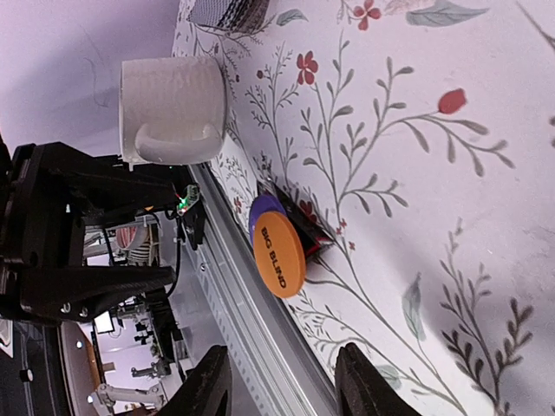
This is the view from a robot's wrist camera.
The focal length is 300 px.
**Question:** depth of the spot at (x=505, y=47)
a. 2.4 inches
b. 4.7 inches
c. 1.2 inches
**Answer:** a. 2.4 inches

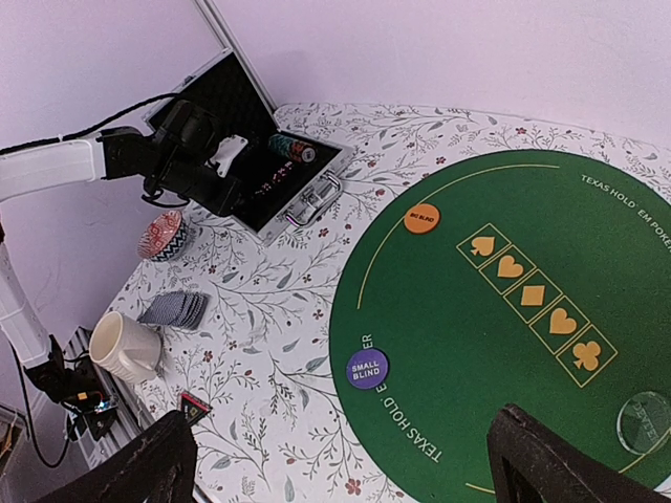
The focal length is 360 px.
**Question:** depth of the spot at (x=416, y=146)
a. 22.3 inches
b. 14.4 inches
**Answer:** a. 22.3 inches

